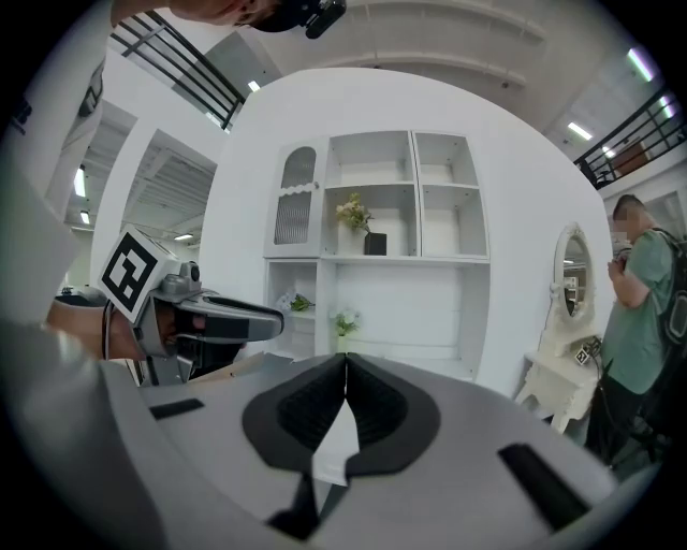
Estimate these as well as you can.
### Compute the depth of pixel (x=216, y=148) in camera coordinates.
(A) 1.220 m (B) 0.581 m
A

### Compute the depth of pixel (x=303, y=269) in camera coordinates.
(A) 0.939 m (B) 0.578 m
A

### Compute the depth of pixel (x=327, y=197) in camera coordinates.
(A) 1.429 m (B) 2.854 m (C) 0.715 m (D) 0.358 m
C

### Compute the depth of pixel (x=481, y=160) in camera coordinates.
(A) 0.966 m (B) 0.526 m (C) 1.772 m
B

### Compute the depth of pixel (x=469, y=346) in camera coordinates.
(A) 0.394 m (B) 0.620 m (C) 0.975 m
B

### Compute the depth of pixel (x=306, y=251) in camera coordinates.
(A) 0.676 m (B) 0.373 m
A

